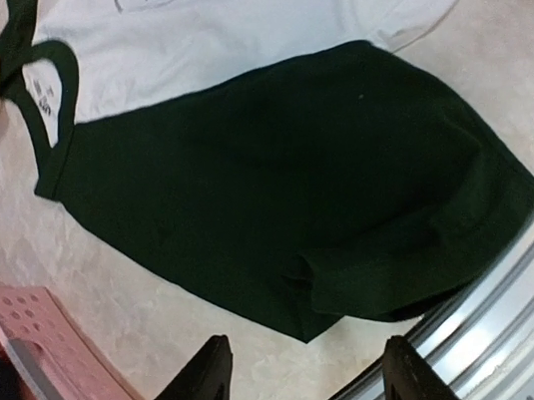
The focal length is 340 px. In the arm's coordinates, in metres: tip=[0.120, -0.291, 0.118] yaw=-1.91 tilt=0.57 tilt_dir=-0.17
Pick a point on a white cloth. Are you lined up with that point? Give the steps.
White cloth: pixel (163, 21)
Where the gripper would land: (327, 284)
Error right in the image ≈ -0.136 m
Error up in the image ≈ 0.205 m
Image right, in the arm's axes = (cos(yaw), sin(yaw)) = (cos(-1.91), sin(-1.91)) = (-0.333, -0.943)
Image up, in the arm's axes = (-sin(yaw), cos(yaw)) = (0.943, -0.333)
Move = error right × image right + error up × image up = -0.136 × (-0.333, -0.943) + 0.205 × (0.943, -0.333) = (0.239, 0.060) m
Goal = tip + move = (0.120, -0.291) + (0.239, 0.060) = (0.359, -0.231) m
Length of the move = √(0.239² + 0.060²) = 0.246 m
Lined up (within 0.02 m)? 0.246 ≥ 0.02, so no
